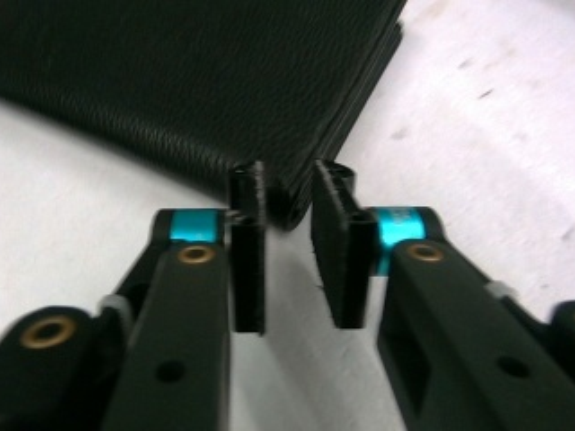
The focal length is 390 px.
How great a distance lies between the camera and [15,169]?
14.5 centimetres

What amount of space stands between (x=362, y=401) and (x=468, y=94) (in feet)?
0.334

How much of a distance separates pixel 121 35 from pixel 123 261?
8.5 centimetres

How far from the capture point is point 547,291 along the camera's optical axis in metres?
0.104

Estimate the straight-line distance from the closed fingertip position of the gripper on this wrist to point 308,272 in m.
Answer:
0.012

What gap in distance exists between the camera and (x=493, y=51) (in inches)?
5.52

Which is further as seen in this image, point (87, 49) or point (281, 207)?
point (87, 49)

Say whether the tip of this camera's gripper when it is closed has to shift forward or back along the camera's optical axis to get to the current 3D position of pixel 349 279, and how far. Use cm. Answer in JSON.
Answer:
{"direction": "back", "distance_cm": 3.0}

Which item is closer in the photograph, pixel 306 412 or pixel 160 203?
pixel 306 412

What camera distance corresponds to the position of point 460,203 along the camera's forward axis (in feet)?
0.385

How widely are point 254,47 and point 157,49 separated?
36 millimetres

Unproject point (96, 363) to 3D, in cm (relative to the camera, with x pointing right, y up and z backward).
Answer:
(-2.8, -2.1, -5.4)

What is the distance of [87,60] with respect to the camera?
139 millimetres

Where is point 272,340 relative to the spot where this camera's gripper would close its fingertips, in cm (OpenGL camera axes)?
(-0.4, -2.8, 0.6)

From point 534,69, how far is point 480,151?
0.038 m

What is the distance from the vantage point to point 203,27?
134 millimetres

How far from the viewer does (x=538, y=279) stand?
0.347ft

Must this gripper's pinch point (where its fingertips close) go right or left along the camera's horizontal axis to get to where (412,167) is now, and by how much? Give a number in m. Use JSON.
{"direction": "right", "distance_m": 0.039}

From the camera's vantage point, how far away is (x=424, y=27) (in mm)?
149

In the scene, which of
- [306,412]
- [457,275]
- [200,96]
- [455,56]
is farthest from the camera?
[455,56]

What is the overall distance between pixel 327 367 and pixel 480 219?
5.9cm

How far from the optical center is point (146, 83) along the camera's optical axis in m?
0.128

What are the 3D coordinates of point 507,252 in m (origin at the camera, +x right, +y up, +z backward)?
(0.059, -0.010, -0.110)

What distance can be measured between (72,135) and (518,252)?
15.8 cm

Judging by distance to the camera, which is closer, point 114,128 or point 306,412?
point 306,412

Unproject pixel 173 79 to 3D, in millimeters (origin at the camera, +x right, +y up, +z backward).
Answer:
(-38, 45, -126)

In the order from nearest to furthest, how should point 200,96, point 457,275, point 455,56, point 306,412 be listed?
point 457,275, point 306,412, point 200,96, point 455,56
